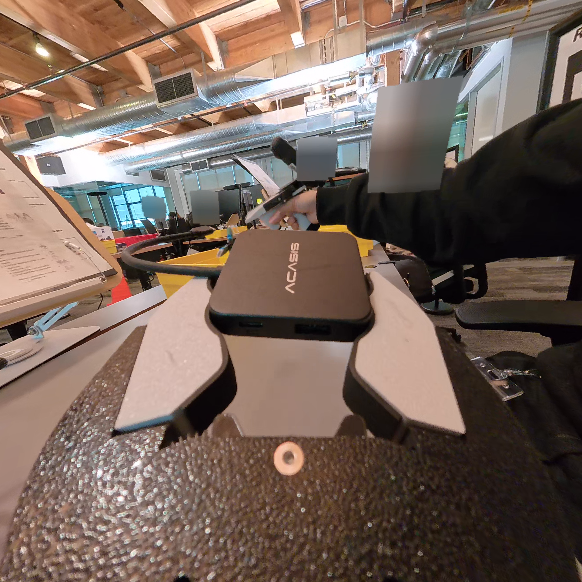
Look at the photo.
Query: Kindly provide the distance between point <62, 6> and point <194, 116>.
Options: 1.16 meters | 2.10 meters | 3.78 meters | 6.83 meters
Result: 2.10 meters
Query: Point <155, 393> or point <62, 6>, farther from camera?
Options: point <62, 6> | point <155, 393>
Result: point <62, 6>
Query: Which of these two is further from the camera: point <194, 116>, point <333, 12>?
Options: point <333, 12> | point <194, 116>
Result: point <194, 116>
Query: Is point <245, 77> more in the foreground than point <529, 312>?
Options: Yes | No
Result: No
